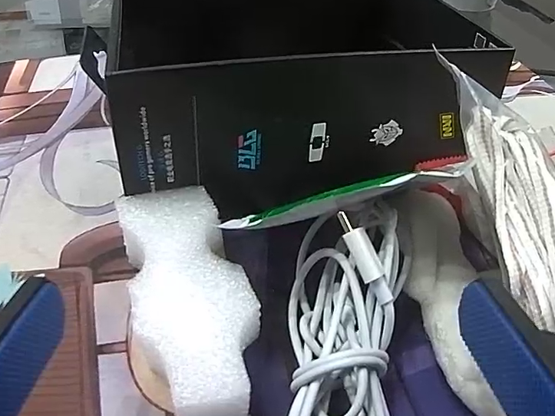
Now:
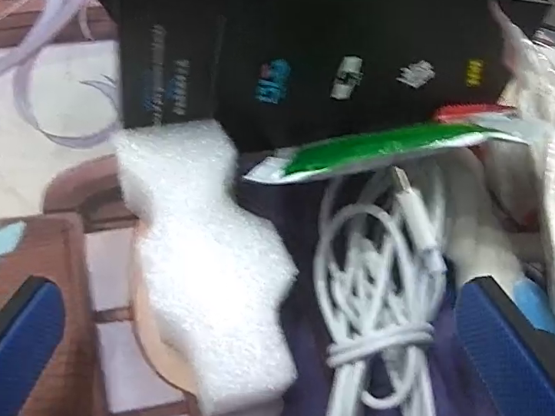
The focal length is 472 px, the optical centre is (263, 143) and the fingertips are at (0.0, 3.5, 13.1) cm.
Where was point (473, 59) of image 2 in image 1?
[443, 113]
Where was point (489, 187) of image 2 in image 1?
[466, 232]
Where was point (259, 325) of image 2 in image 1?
[222, 350]
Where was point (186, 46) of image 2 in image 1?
[168, 123]
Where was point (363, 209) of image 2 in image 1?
[324, 253]
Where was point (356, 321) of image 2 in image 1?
[318, 350]
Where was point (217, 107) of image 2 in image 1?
[202, 174]
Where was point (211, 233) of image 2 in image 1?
[188, 275]
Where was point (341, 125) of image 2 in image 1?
[320, 185]
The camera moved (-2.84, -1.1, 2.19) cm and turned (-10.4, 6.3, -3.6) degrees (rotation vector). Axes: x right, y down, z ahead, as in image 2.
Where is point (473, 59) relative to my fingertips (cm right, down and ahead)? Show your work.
Match in image 1: (443, 113)
Lens distortion: too large to triangulate
Depth ~ 18.3 cm
Right of the camera ~ 8.9 cm
Down from the camera ~ -3.5 cm
Offset = (right, down, depth) - fingertips = (8.9, -3.5, 18.3) - (0.0, 3.5, 13.1) = (8.9, -7.0, 5.2) cm
Between the fingers? no
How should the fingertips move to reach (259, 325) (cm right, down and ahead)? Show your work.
Match in image 1: (222, 350)
Lens distortion: large, but it mostly cancels out here
Without the rotation = (222, 350) rotated by (10.4, -6.3, 3.6) degrees = (163, 253)
Disparity in x = 163 - 259 = -96 px
Pixels from centre = 163 - 263 = -100 px
Depth = (focal length * move right - pixels from centre * move ahead) / disparity = (472 * (-2.84) - (-100) * 2.19) / (-96) = (-1340.48 - (-219)) / (-96) = -1121.48 / (-96) = 11.7 cm
Right of the camera ~ -0.1 cm
Down from the camera ~ 4.8 cm
Offset = (right, down, depth) - fingertips = (-0.1, 4.8, 11.7) - (0.0, 3.5, 13.1) = (-0.1, 1.3, -1.4) cm
Between the fingers? yes
